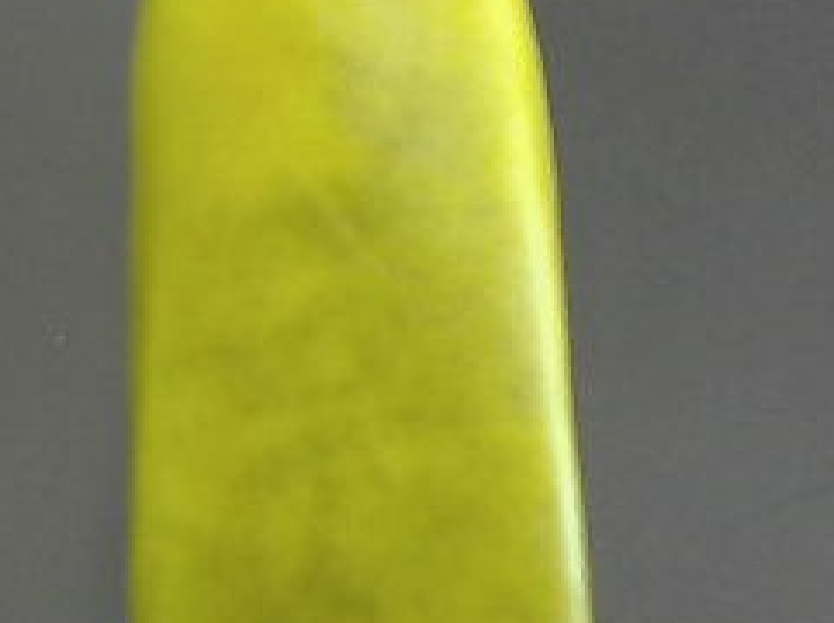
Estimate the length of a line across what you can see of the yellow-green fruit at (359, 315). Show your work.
Physical size ≈ 3.2 cm
Endpoints: (135, 323), (561, 309)
Apparent size = √((561 - 135)² + (323 - 309)²) = 426 px
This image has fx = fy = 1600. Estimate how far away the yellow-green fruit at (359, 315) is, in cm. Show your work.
Depth = focal length · physical size / apparent size = 1600 · 3.2 / 426 = 12.0 cm
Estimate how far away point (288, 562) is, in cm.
11.4
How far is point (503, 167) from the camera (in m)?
0.12
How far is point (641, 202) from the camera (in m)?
0.43
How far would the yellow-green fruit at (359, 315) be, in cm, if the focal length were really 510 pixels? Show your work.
Depth = focal length · physical size / apparent size = 510 · 3.2 / 426 = 3.8 cm
